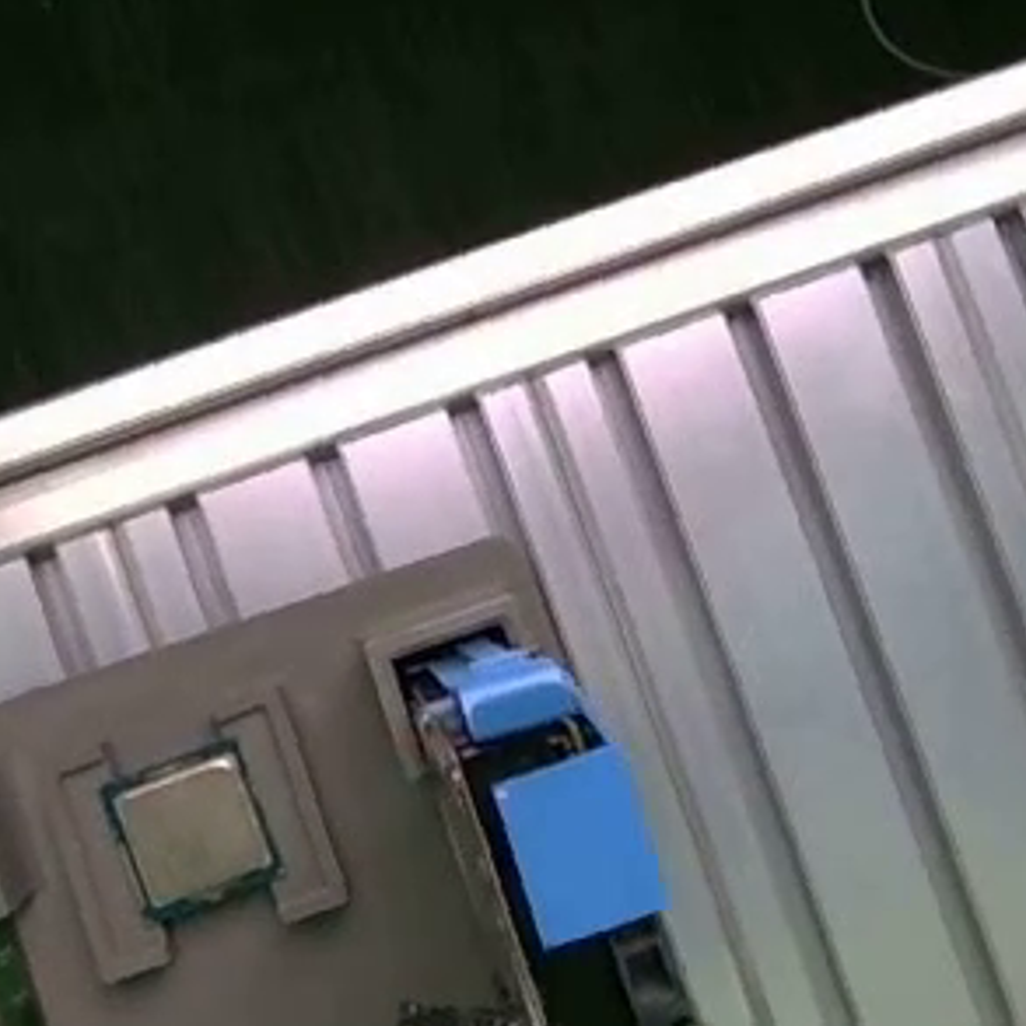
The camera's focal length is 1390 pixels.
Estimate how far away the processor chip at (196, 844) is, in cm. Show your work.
True span ≈ 3.6 cm
Opposite edges: (167, 766), (218, 900)
Apparent span = √((218 - 167)² + (900 - 766)²) = 143 px
Distance from the camera = focal length · true span / apparent span = 1390 · 3.6 / 143 = 35.0 cm
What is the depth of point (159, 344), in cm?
119.3
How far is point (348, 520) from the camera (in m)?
0.37
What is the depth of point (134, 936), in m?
0.34
